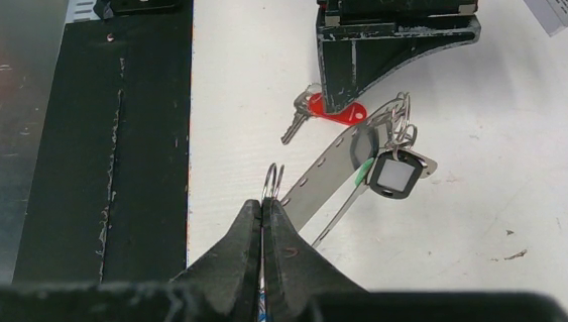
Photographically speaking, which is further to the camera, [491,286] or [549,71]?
[549,71]

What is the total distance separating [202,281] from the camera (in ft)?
0.26

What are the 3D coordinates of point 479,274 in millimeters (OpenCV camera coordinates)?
(133, 77, 301)

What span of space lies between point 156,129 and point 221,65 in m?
0.08

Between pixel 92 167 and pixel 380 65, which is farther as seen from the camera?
pixel 92 167

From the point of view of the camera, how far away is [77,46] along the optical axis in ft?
1.31

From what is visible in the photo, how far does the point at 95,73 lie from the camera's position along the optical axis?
0.39 metres

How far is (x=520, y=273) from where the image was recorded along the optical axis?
0.30 m

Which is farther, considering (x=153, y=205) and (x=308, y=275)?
(x=153, y=205)

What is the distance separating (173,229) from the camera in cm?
32.1

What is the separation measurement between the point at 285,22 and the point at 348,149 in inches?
10.00

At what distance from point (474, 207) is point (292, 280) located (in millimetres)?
278

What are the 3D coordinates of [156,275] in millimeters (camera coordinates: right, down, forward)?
(-91, 81, 307)

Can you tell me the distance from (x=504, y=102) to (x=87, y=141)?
0.34m

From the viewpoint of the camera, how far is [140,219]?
325 millimetres

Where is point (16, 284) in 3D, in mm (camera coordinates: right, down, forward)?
(-194, 89, 307)

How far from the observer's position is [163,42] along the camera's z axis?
1.307 ft

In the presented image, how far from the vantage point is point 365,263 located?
1.002 ft

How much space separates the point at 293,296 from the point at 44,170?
1.109 ft

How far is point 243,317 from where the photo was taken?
1.85 inches

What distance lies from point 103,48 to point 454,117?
316 mm

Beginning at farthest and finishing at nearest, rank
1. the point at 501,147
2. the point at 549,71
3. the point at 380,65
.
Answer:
the point at 549,71, the point at 501,147, the point at 380,65

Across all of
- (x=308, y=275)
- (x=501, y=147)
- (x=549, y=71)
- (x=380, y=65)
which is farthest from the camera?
(x=549, y=71)
